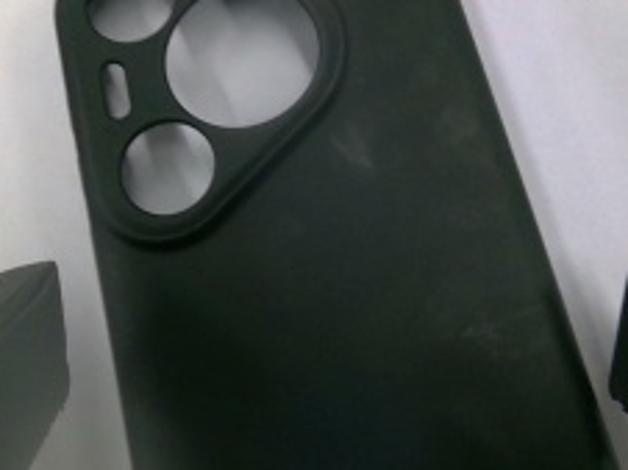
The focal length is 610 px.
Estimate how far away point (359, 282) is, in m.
0.102
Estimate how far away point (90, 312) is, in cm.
11.8
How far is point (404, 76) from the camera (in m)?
0.107
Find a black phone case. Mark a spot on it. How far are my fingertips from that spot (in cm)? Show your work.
Where the fingertips would meet: at (330, 282), depth ≈ 11.2 cm
Black phone case: at (368, 435), depth ≈ 8.7 cm
Forward = object depth - fingertip depth = 8.7 - 11.2 = -2.5 cm
Right of the fingertips ≈ 0.3 cm
Down from the fingertips ≈ 2.1 cm
Straight-line distance = √(forward² + right² + down²) = √((-2.5)² + 0.3² + 2.1²) = 3.3 cm
